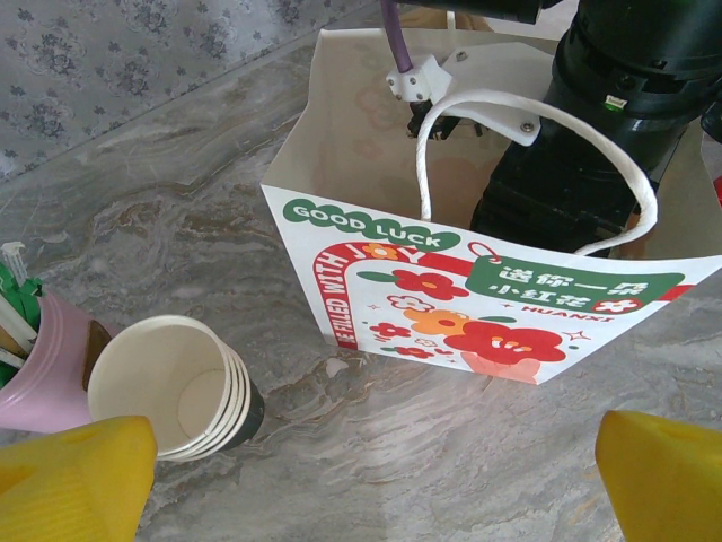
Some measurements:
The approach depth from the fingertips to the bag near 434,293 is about 16.6 centimeters.
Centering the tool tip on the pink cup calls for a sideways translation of 23.4 centimeters to the left.
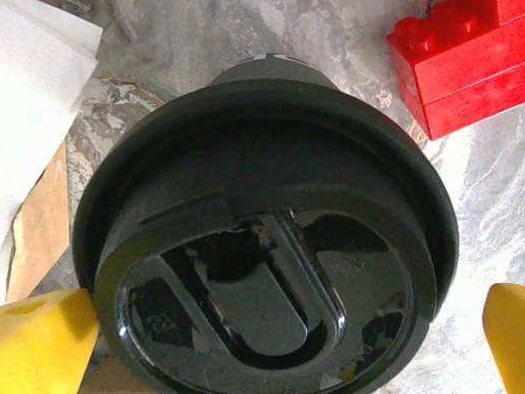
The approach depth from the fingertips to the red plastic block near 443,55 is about 7.5 centimeters.
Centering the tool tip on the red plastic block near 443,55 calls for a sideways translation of 5.6 centimeters to the right.
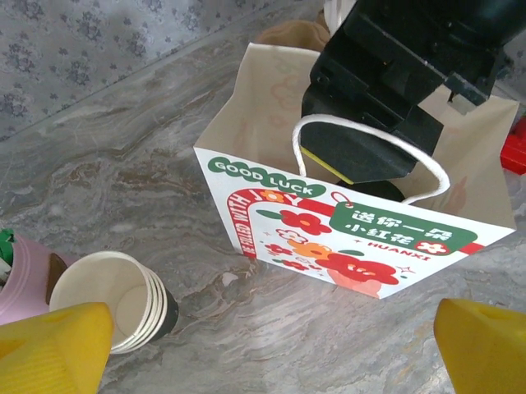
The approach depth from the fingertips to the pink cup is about 16.9 centimeters.
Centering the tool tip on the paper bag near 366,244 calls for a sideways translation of 8.3 centimeters to the right.
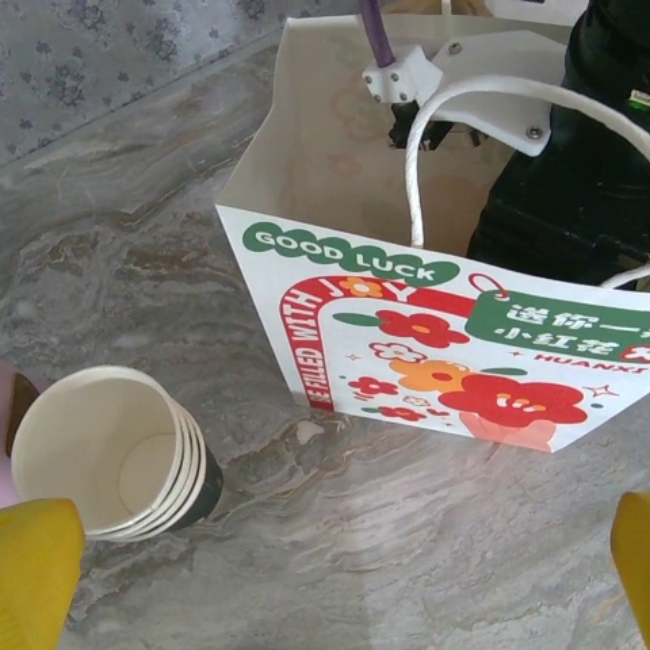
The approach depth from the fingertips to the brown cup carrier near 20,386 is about 23.6 centimeters.
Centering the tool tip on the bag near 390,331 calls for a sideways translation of 2.4 centimeters to the right.
